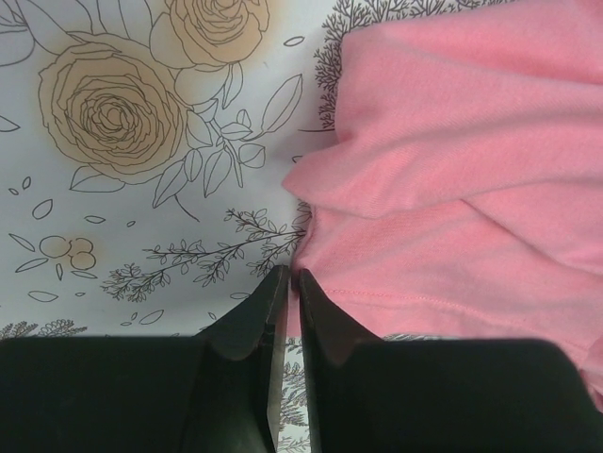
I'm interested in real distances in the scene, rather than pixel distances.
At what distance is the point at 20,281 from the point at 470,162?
0.16 meters

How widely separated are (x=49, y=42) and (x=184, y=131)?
39 millimetres

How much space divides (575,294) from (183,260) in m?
0.18

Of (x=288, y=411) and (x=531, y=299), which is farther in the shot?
(x=288, y=411)

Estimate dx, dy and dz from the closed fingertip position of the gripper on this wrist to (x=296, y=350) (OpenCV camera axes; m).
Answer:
(0.002, 0.040, 0.029)

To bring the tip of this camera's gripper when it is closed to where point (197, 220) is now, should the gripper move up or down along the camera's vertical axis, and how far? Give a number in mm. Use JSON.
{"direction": "up", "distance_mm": 21}

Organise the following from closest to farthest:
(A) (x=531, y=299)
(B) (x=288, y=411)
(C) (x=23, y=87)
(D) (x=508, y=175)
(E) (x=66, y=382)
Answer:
1. (E) (x=66, y=382)
2. (C) (x=23, y=87)
3. (D) (x=508, y=175)
4. (A) (x=531, y=299)
5. (B) (x=288, y=411)

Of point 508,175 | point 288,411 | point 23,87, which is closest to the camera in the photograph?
point 23,87

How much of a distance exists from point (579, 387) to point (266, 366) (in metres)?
0.07

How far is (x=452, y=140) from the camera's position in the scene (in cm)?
11.1

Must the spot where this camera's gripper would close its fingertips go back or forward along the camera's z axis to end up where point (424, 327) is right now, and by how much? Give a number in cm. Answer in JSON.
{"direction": "forward", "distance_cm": 3.5}

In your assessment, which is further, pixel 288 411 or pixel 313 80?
pixel 288 411

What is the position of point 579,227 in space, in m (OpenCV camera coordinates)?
(0.115, -0.001, 0.147)

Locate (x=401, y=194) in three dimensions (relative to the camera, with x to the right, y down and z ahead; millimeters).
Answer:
(35, -11, 119)

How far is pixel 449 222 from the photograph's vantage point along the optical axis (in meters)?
0.14

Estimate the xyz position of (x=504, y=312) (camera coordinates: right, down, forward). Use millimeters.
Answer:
(103, 41, 180)

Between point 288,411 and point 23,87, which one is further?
point 288,411

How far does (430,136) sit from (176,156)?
7.6 cm

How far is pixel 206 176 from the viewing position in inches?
4.79

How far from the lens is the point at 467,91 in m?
0.10

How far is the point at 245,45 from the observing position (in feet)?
0.34

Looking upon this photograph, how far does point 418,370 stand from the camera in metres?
0.03

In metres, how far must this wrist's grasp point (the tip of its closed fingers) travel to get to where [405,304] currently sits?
0.06

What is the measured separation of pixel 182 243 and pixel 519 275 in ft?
0.47

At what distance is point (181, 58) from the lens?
10.2 cm

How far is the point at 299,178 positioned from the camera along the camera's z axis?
0.362 feet

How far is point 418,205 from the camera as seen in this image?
12.6 cm
